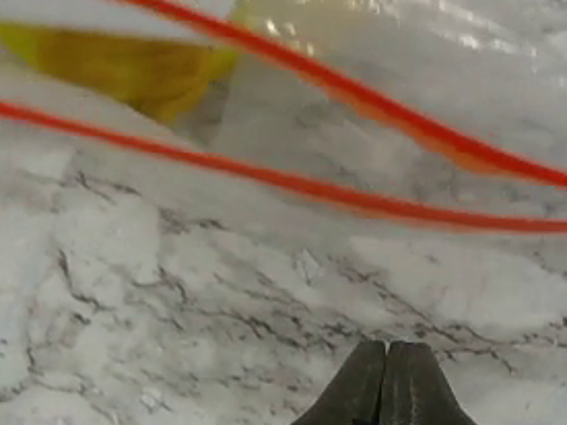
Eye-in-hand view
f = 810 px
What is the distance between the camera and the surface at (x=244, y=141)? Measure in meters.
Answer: about 0.283 meters
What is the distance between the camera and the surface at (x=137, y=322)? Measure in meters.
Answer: about 0.284 meters
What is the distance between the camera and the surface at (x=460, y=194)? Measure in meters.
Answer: about 0.251 meters
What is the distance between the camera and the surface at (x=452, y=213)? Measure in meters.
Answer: about 0.251 meters
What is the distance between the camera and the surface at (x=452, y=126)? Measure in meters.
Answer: about 0.257 meters
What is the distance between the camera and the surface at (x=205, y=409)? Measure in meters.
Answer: about 0.268 meters
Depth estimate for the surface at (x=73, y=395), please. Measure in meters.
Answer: about 0.288 meters
